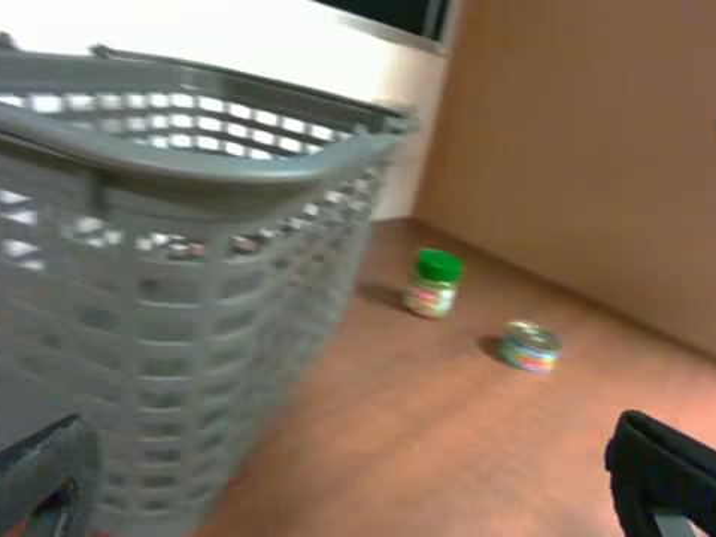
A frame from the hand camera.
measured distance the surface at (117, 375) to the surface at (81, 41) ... 19.0 in
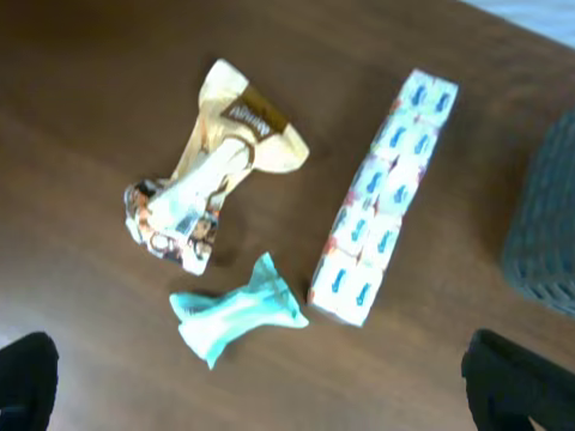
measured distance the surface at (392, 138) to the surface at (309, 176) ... 4.1 in
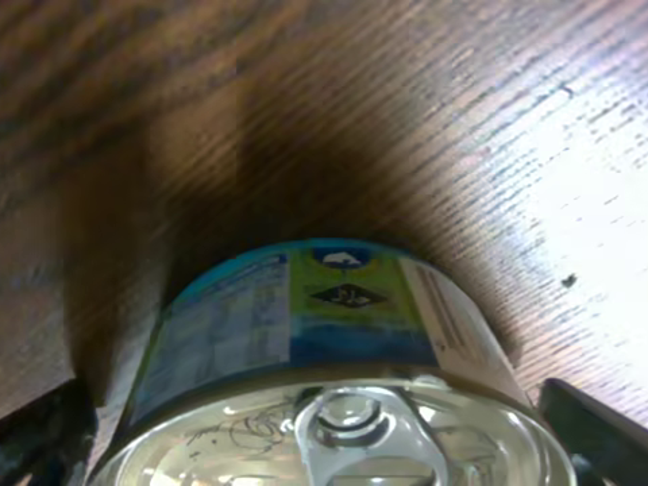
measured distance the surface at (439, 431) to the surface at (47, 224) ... 2.9 in
